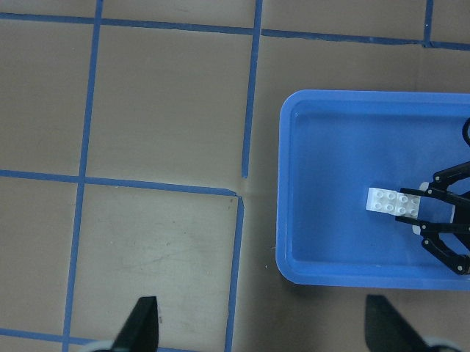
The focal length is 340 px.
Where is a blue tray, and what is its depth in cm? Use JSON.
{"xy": [348, 142], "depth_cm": 49.4}
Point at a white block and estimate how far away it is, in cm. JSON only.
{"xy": [393, 203], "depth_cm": 46.8}
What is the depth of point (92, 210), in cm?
50.8
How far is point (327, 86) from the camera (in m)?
0.498
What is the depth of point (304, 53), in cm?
50.1
